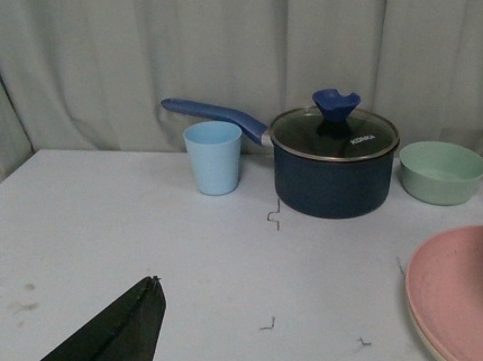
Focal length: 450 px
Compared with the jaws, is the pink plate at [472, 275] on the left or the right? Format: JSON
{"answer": "right"}
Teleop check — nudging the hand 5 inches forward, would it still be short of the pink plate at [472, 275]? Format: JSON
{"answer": true}
